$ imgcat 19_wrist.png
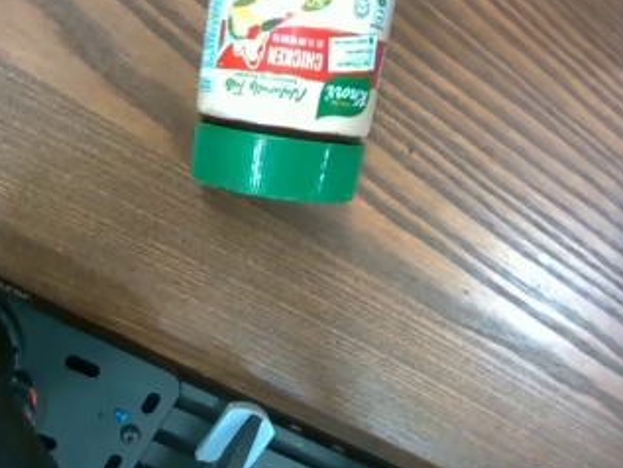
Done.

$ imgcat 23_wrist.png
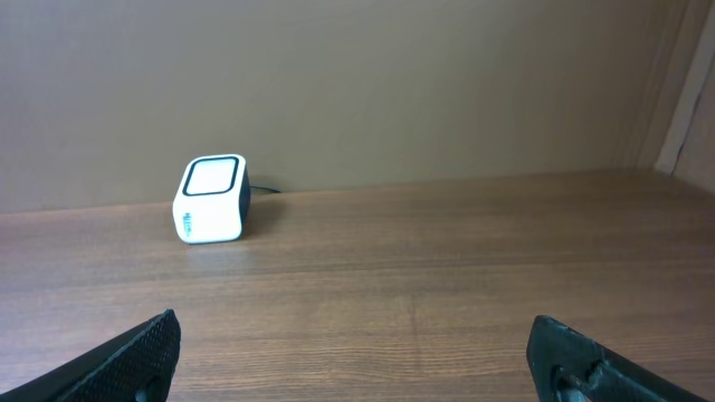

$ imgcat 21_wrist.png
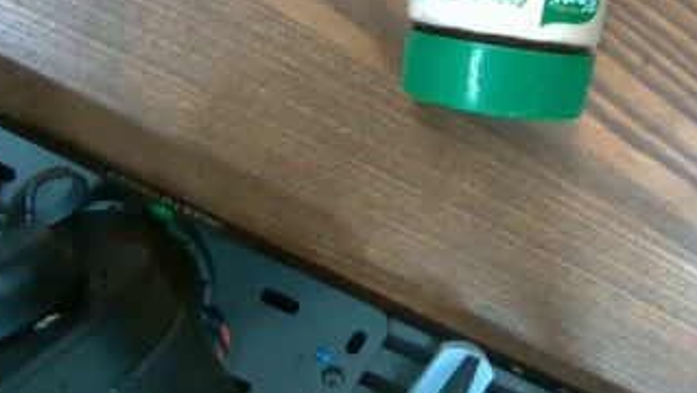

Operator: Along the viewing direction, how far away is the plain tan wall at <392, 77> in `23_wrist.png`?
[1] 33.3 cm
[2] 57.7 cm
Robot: [2] 57.7 cm
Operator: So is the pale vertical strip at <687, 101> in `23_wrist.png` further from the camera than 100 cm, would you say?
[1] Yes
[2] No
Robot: [2] No
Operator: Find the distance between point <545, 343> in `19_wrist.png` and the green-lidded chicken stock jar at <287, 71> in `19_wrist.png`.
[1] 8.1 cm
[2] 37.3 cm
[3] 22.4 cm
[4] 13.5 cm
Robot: [3] 22.4 cm
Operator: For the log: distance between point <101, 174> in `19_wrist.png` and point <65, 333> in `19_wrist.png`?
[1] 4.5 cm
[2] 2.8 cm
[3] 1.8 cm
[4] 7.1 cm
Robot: [4] 7.1 cm
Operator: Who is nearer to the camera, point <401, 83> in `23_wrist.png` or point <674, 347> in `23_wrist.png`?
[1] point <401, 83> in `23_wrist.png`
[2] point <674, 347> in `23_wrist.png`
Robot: [2] point <674, 347> in `23_wrist.png`
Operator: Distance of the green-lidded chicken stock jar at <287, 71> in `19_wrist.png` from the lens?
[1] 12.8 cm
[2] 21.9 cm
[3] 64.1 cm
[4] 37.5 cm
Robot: [2] 21.9 cm
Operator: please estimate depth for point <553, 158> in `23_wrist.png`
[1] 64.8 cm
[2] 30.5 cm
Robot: [1] 64.8 cm
